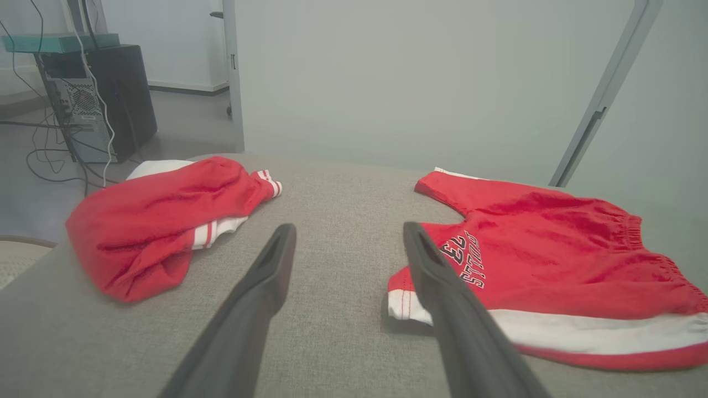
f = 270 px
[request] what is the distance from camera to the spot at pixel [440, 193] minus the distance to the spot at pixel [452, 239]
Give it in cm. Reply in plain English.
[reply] About 12.0 cm.
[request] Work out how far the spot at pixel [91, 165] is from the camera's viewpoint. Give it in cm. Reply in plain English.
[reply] That's 112.7 cm.
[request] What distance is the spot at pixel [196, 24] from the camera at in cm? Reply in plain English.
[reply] The depth is 202.8 cm.
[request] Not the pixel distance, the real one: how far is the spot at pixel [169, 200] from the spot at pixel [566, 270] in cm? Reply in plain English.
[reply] 39.5 cm
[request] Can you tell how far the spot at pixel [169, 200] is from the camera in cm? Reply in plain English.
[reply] 24.9 cm, roughly.
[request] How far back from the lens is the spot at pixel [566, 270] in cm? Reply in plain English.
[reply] It's about 26.9 cm away.
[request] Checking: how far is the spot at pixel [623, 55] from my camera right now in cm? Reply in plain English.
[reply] About 65.7 cm from the camera.
